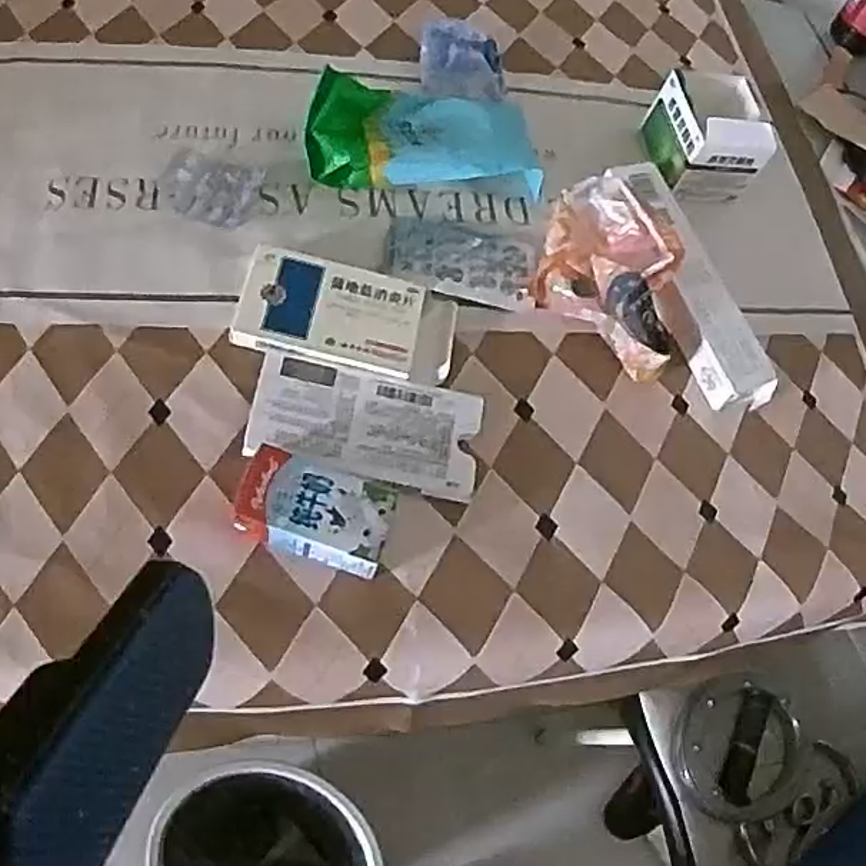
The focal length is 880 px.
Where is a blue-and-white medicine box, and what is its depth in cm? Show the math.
Position in the image: (340, 312)
Edge pixels: (241, 293), (452, 339)
Apparent size = √((452 - 241)² + (339 - 293)²) = 216 px
Physical size ≈ 16.4 cm
Depth = focal length × physical size / apparent size = 880 × 16.4 / 216 = 66.8 cm
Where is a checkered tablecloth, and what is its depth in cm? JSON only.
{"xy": [19, 483], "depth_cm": 49.2}
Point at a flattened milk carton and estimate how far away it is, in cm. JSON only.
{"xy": [326, 512], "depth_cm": 55.1}
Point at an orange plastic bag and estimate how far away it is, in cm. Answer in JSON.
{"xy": [612, 255], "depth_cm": 74.5}
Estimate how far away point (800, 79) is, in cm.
100.7
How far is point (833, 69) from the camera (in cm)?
104.5
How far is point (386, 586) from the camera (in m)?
0.541
